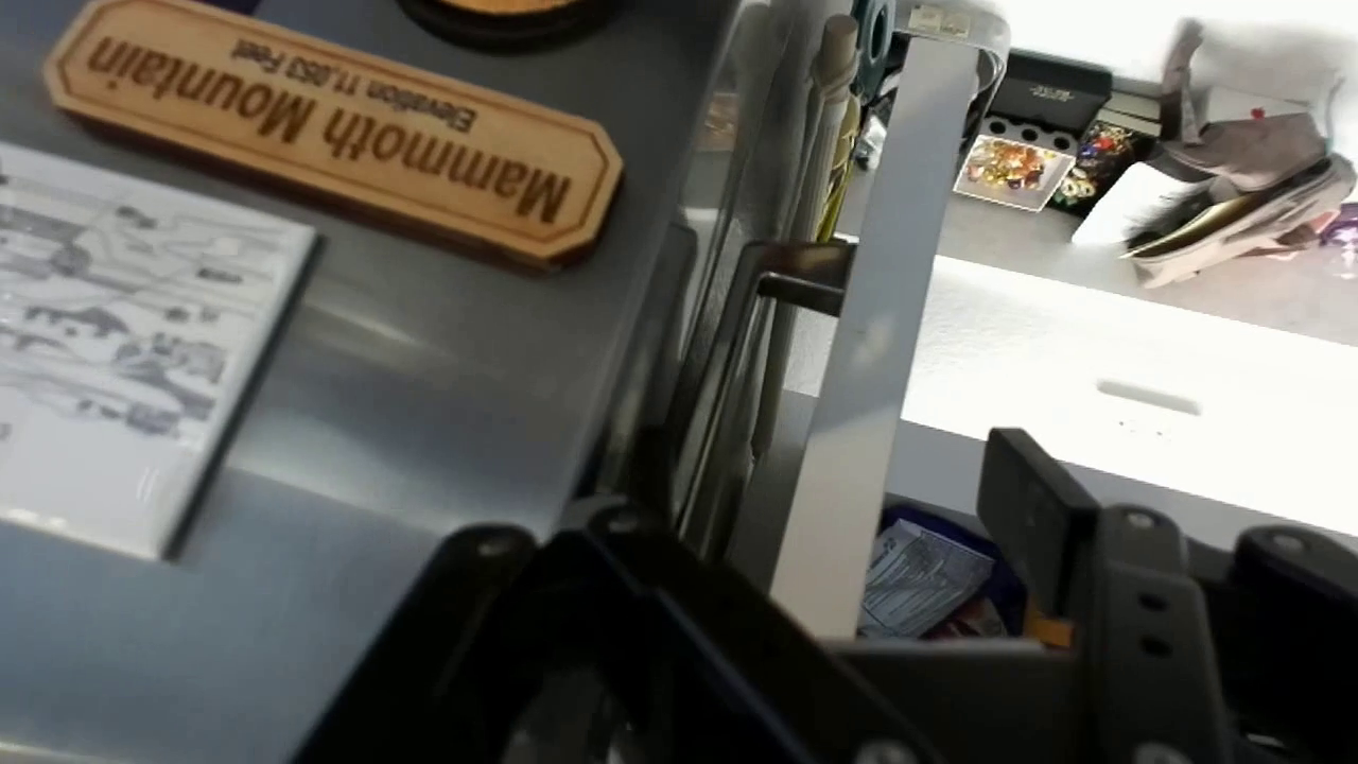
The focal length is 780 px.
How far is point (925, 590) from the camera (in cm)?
58.6
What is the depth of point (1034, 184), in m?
0.918
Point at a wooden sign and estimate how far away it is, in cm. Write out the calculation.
Location: (340, 134)
Opposite edges: (65, 32), (608, 209)
Apparent size = √((608 − 65)² + (209 − 32)²) = 571 px
Real size ≈ 11.4 cm
Depth = focal length × real size ÷ apparent size = 780 × 11.4 ÷ 571 = 15.6 cm
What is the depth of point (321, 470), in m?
0.136
